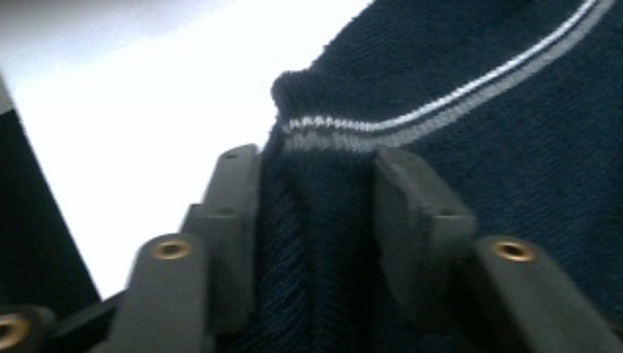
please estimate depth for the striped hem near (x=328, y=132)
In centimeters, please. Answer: The z-distance from the camera to the striped hem near (x=328, y=132) is 10.3 cm.
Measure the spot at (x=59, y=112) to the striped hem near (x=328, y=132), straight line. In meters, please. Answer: The vector from the spot at (x=59, y=112) to the striped hem near (x=328, y=132) has a length of 0.082 m.
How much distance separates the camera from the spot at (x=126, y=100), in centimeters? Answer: The depth of the spot at (x=126, y=100) is 12.7 cm.
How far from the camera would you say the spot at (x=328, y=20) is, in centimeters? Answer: The range from the camera to the spot at (x=328, y=20) is 14.7 cm.
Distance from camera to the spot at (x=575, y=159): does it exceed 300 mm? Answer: no
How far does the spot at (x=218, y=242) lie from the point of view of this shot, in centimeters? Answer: From where the picture was taken, the spot at (x=218, y=242) is about 7.4 cm away.
